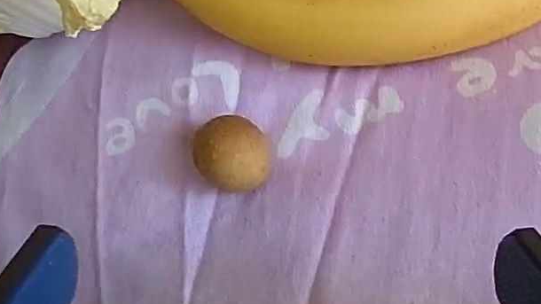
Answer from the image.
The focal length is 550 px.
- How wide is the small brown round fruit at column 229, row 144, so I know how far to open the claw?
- Around 2.5 centimeters
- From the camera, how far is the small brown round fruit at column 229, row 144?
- Around 16.7 centimeters
